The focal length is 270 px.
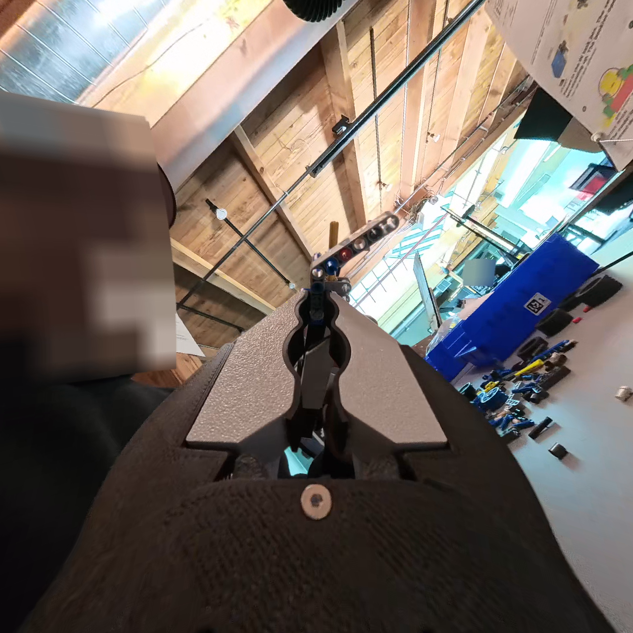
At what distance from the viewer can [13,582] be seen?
142mm

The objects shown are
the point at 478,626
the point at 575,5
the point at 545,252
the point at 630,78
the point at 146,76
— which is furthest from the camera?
the point at 146,76

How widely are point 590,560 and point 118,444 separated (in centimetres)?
32.7

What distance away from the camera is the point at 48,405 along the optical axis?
22.4 cm

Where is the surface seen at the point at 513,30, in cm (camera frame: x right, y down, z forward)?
(31.8, -46.2, 42.9)

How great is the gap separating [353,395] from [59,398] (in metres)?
0.29

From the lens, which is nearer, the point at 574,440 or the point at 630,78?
the point at 574,440

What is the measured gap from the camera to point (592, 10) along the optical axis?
1.010 feet

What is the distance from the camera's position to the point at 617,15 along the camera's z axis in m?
0.29

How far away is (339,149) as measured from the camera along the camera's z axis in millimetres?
3011

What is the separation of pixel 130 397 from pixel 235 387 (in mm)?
282

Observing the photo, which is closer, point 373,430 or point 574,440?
point 373,430

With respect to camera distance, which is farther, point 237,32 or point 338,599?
point 237,32

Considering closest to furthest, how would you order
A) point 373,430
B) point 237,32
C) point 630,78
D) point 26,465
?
1. point 373,430
2. point 26,465
3. point 630,78
4. point 237,32

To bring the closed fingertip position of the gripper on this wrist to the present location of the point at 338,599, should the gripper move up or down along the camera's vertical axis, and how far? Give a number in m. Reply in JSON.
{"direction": "down", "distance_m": 0.056}

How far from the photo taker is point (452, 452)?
2.43 inches

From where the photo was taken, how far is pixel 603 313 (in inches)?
12.99

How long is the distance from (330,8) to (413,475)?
1.45 m

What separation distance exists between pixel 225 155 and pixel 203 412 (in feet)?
10.45

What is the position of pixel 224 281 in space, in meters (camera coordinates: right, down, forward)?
(-1.180, -0.450, 3.401)

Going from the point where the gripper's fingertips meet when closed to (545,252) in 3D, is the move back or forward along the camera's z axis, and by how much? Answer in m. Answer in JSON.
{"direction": "forward", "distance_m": 0.386}

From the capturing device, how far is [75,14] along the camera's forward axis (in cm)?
107.1

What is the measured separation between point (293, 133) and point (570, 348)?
3.43m

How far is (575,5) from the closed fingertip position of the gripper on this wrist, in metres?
0.51

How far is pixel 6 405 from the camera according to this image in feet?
0.67

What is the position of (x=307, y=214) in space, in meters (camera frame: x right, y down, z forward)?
(-0.138, -1.549, 4.032)

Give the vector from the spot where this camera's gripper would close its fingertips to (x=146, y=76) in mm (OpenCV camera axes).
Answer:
(-969, -1349, 1359)
